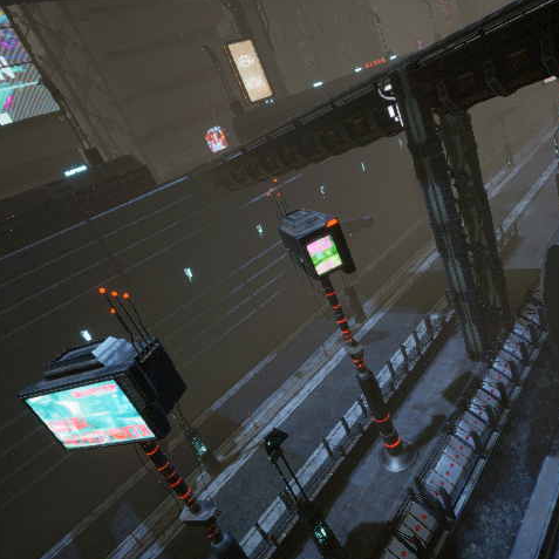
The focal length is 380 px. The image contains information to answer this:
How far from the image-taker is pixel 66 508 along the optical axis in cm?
1738

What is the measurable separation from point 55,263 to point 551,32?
63.3ft

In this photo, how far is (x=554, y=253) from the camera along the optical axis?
42.4ft

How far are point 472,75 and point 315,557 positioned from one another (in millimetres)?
15090

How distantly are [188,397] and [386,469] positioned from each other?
1212 centimetres

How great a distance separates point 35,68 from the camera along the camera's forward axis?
26042mm

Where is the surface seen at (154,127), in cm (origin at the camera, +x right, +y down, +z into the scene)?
(-1025, -1248, 3201)

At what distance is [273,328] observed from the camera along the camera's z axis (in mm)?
25010

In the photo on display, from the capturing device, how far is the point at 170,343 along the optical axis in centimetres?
2039

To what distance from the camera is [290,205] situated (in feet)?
85.8

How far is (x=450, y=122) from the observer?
14352 mm

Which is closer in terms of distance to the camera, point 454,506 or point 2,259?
point 454,506

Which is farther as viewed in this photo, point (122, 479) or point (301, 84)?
point (301, 84)

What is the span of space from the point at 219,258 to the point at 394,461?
1451 cm

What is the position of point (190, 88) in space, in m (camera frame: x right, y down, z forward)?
(-7.50, -16.21, 33.12)

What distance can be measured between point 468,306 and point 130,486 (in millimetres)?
17845

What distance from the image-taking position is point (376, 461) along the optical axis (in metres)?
13.6

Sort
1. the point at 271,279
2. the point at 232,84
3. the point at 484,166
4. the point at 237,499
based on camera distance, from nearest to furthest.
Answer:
the point at 237,499 → the point at 271,279 → the point at 232,84 → the point at 484,166

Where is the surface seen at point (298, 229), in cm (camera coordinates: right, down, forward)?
(51, -129, 978)

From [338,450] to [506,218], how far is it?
23.5 m

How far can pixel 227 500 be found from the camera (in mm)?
14903

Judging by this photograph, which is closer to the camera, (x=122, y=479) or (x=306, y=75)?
(x=122, y=479)

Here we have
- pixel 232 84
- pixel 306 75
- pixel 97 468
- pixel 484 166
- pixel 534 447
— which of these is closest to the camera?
pixel 534 447
